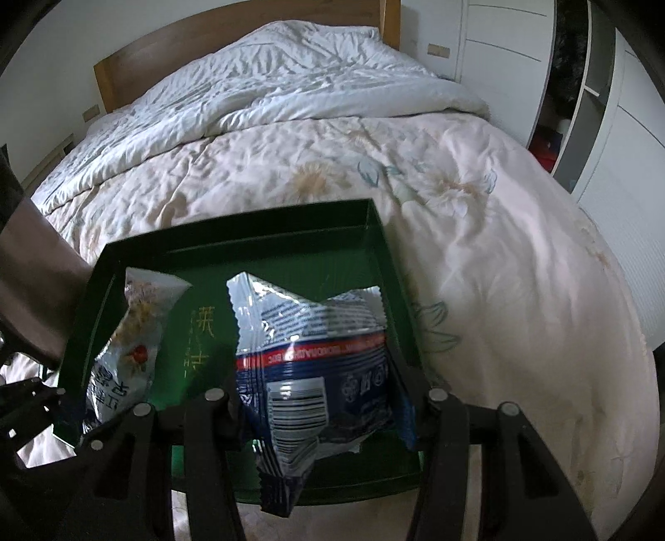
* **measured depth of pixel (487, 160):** 31.5 cm
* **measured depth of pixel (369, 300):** 9.7 cm
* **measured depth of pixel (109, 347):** 9.8 cm
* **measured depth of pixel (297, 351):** 7.4 cm
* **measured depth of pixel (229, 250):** 23.3 cm
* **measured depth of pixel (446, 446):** 5.1 cm
